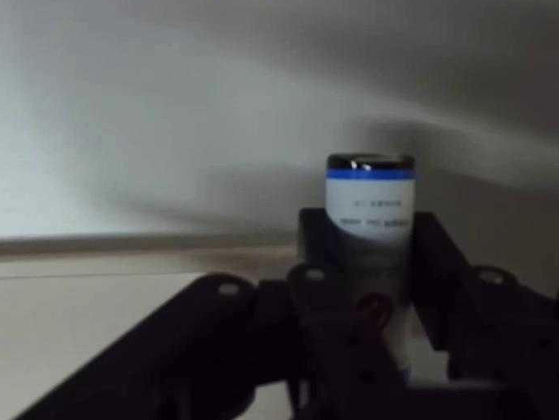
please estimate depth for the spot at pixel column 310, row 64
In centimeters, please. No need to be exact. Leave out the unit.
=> 22
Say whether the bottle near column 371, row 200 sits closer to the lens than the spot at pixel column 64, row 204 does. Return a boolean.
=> True
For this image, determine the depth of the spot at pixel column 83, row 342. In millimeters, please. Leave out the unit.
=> 216
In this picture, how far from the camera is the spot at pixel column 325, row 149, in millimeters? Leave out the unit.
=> 222
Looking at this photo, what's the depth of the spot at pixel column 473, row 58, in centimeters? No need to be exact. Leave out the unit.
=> 22
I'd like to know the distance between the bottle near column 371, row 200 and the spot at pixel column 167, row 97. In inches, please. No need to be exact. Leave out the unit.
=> 4
